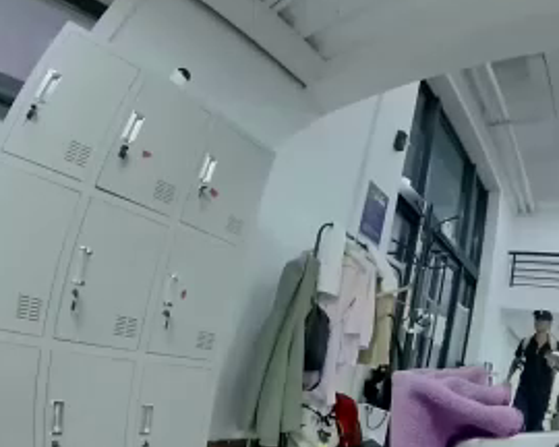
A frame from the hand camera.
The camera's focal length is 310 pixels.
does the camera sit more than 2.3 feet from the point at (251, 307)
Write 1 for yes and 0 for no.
1

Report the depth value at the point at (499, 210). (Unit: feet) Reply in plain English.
17.4 feet or so.

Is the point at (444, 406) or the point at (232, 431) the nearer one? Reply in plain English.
The point at (444, 406) is closer.

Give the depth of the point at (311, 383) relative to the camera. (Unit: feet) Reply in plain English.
I'd say 5.2 feet.

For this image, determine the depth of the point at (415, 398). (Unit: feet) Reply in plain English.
It's 0.4 feet away.

